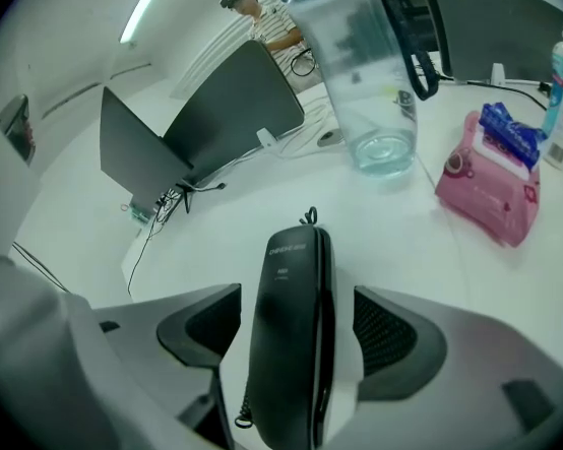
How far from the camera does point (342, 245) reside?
171mm

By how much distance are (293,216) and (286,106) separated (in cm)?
31.9

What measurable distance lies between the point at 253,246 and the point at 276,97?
1.221 ft

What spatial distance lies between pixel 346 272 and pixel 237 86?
0.474 metres

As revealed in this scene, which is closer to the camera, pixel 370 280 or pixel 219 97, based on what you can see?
pixel 370 280

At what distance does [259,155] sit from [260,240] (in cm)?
32.9

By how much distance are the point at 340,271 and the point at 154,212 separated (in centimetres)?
171.0

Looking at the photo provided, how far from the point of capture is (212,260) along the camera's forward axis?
0.305 metres

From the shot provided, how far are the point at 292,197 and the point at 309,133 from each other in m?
0.229

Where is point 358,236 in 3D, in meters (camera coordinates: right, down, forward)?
(0.088, 0.014, 0.165)

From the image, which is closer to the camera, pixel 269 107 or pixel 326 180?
pixel 326 180

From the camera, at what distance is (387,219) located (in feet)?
0.496

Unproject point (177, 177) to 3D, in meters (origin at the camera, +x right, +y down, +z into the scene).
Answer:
(-0.386, -0.169, 0.494)

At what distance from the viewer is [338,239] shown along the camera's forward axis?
0.583 ft

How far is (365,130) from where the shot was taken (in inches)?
5.63

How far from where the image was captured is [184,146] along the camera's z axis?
1.670ft

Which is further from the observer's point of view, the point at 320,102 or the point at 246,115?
the point at 320,102

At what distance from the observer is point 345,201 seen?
0.198 metres

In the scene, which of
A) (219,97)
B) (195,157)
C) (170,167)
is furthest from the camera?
(195,157)

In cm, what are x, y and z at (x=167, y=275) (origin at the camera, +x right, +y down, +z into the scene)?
(-34.8, 15.8, 40.5)

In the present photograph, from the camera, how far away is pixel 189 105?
0.357 meters

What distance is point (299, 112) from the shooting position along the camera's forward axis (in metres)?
0.353

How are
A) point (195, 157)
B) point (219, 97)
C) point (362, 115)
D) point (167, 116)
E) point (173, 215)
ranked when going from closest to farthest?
1. point (362, 115)
2. point (219, 97)
3. point (195, 157)
4. point (173, 215)
5. point (167, 116)
